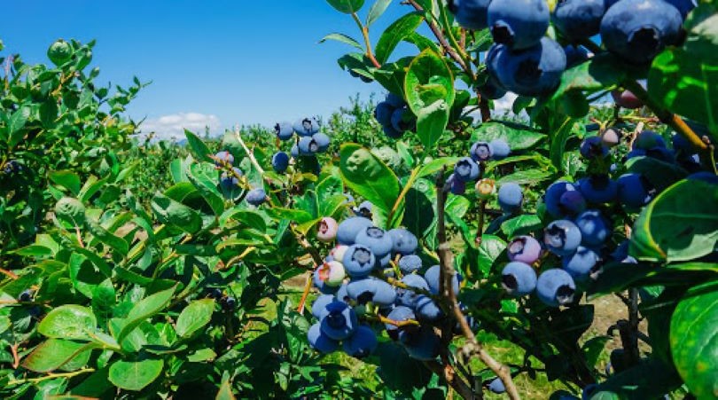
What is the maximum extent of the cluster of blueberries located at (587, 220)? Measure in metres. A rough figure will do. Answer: 0.07 m
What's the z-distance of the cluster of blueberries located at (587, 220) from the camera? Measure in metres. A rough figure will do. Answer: 0.22 m
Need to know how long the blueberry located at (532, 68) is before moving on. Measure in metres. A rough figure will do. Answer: 0.02 m
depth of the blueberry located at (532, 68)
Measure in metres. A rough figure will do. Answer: 0.18 m
